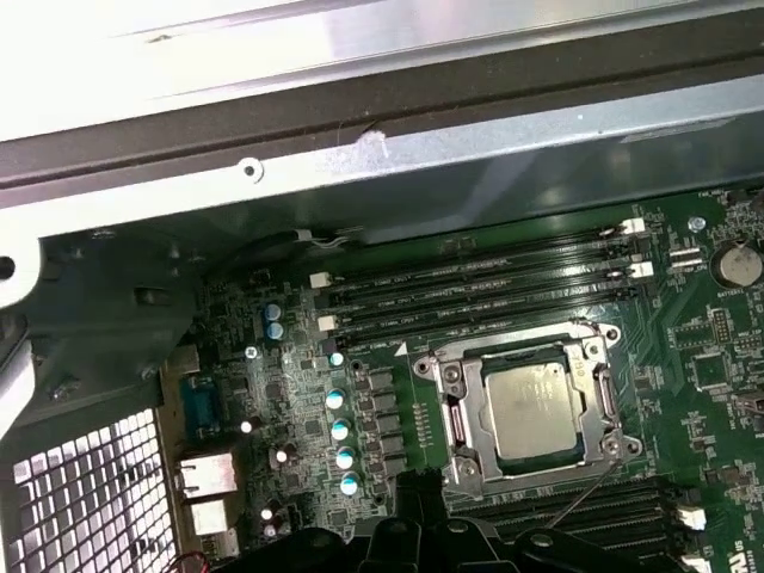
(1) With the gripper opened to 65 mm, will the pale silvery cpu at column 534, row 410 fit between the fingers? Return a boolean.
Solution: True
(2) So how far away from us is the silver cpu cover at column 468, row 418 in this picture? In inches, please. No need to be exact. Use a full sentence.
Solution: In this image, the depth of the silver cpu cover at column 468, row 418 is roughly 9 in.
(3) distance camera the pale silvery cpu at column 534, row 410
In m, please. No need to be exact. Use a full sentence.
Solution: The pale silvery cpu at column 534, row 410 lies at roughly 0.22 m from the camera.
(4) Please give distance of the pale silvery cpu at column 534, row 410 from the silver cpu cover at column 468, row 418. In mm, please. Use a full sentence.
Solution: The distance of the pale silvery cpu at column 534, row 410 from the silver cpu cover at column 468, row 418 is about 31 mm.
